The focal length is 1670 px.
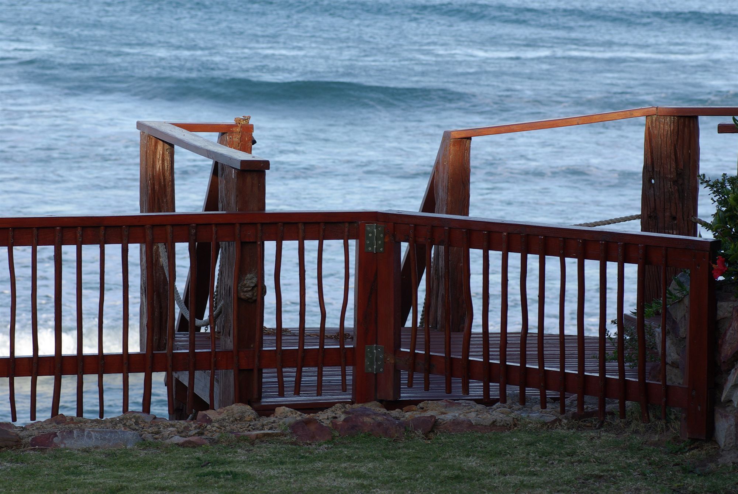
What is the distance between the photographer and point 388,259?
9078 millimetres

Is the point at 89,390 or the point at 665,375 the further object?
the point at 89,390

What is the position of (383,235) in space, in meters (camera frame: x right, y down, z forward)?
(0.08, -0.06, 9.09)

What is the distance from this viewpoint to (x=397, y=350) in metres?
9.25

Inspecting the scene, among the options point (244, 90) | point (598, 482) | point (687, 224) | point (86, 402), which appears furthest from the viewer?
point (244, 90)

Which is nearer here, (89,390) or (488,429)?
(488,429)

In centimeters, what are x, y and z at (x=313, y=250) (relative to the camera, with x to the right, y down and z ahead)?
(-115, 7, 3481)

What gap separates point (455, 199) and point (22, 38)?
64.1 metres

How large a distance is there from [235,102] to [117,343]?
119 ft

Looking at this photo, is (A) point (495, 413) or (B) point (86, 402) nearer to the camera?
(A) point (495, 413)

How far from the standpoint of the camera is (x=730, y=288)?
7566 millimetres

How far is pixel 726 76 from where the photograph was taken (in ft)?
242

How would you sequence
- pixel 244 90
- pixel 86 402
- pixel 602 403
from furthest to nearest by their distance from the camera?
pixel 244 90
pixel 86 402
pixel 602 403

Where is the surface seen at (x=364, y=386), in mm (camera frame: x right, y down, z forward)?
(-24, 779, 9328)

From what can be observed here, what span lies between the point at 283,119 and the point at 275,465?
52961mm

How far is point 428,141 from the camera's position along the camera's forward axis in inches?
2276

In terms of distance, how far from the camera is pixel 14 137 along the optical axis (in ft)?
171

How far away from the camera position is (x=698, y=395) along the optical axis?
24.6 feet

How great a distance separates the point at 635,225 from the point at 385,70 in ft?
117

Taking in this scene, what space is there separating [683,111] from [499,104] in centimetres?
5572

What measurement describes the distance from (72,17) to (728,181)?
73028 mm

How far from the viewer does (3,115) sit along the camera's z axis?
5737cm

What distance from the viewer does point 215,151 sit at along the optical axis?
9.00 metres
